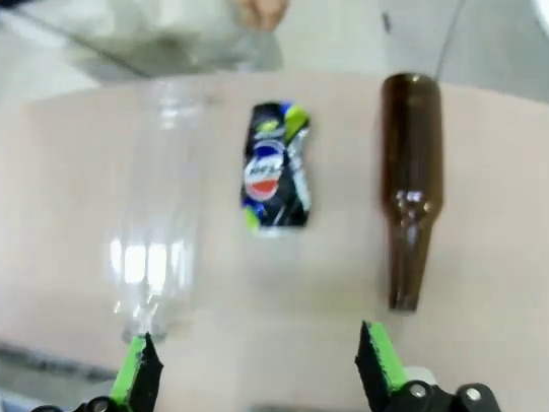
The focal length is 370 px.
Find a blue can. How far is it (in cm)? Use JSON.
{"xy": [274, 167], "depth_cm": 28.3}
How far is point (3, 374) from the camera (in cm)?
33.2
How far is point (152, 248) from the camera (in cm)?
36.0
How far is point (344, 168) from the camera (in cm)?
31.7
